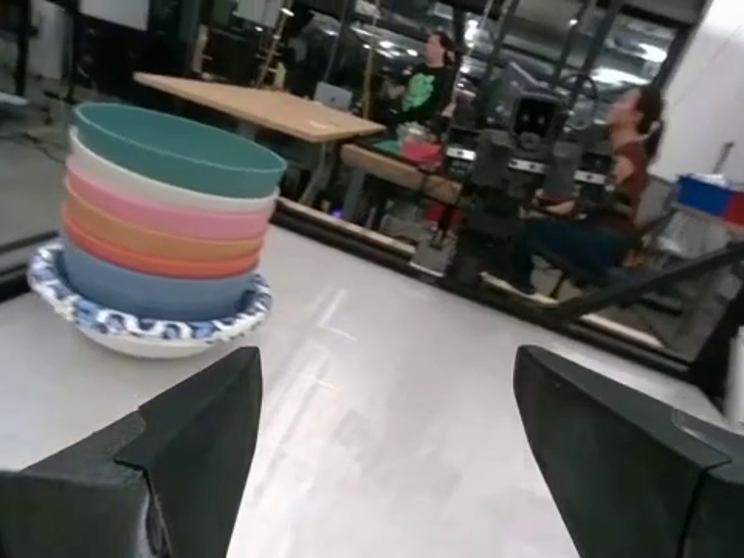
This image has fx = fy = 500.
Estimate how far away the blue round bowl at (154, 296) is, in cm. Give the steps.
Physical size ~ 13.1 cm
Opposite edges: (63, 270), (239, 300)
Size in the image = sqrt((239 - 63)**2 + (300 - 270)**2) = 179 px
Distance = focal length * physical size / size in the image = 500 * 13.1 / 179 = 36.6 cm
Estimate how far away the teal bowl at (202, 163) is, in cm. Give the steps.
Physical size ~ 13.9 cm
Opposite edges: (77, 126), (280, 177)
Size in the image = sqrt((280 - 77)**2 + (177 - 126)**2) = 209 px
Distance = focal length * physical size / size in the image = 500 * 13.9 / 209 = 33.3 cm
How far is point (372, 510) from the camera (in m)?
0.319
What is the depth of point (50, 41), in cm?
410.7
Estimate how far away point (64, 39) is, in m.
4.111
